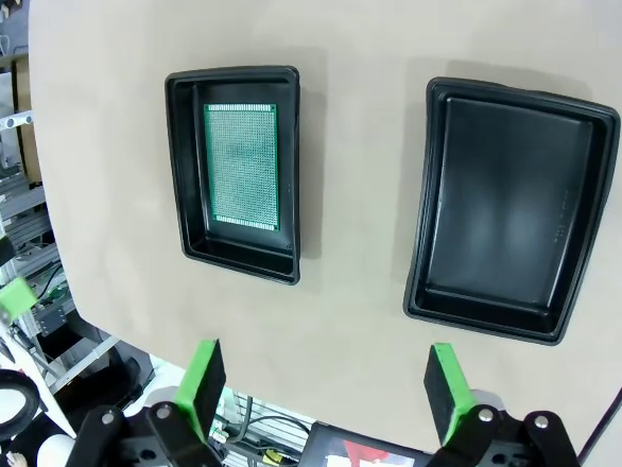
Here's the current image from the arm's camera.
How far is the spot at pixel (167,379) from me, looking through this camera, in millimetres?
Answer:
716 mm from the camera.
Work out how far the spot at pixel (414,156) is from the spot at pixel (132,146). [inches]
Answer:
Estimated: 12.5 in.
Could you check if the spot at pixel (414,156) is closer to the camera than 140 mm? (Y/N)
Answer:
N
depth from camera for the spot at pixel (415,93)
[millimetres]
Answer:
About 267 mm from the camera.
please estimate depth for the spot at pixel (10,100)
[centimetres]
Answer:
I'd estimate 139.3 cm.
